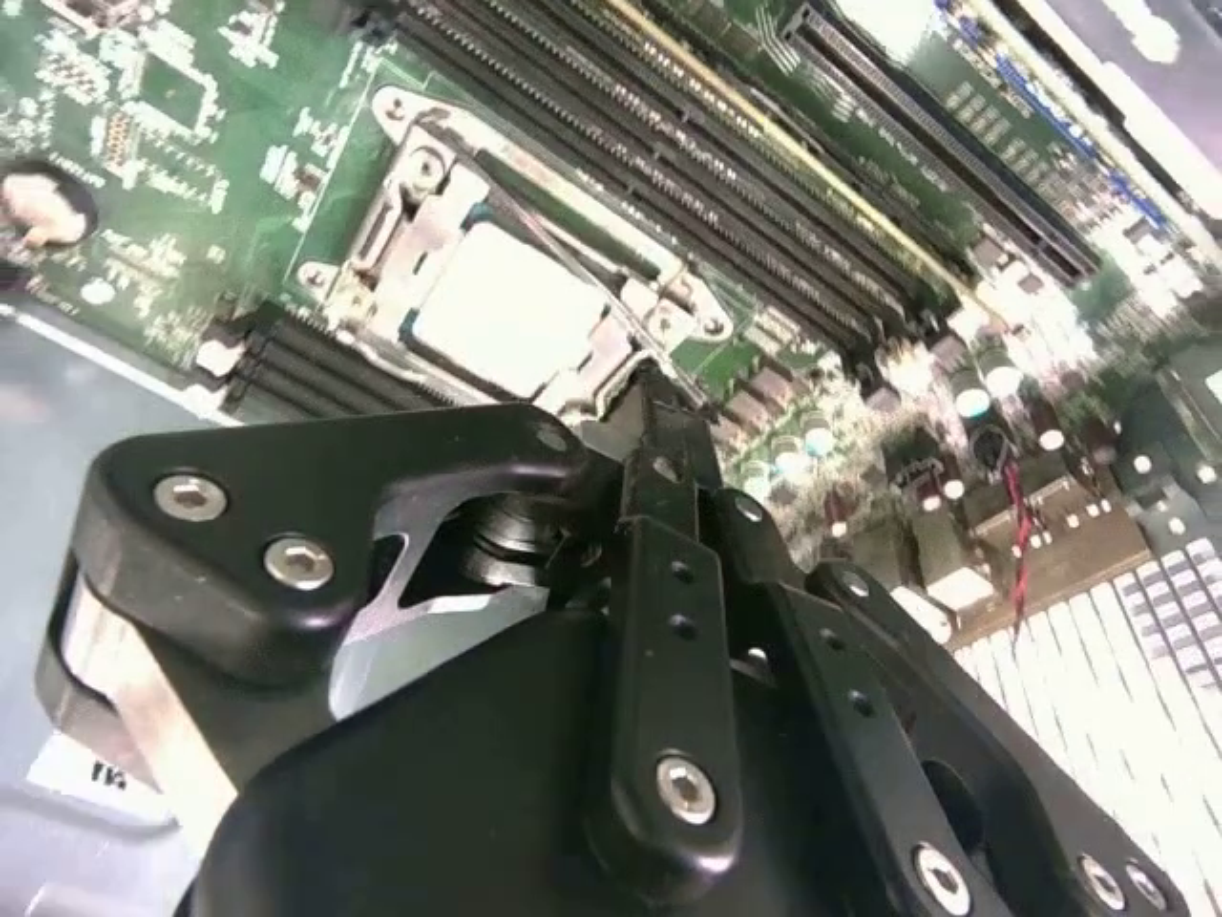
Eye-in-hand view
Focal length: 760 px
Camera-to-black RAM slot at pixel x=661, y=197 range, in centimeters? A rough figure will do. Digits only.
17
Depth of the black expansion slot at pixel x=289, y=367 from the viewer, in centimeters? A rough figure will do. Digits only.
23
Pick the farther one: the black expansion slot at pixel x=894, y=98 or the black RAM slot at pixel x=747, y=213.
black RAM slot
